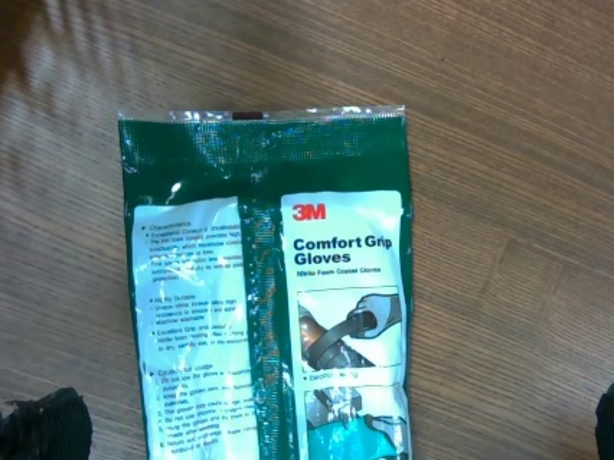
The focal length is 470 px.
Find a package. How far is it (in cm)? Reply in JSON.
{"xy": [268, 192], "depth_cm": 22.9}
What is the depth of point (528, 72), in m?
0.27
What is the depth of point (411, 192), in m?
0.25
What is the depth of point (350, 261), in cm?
23.0
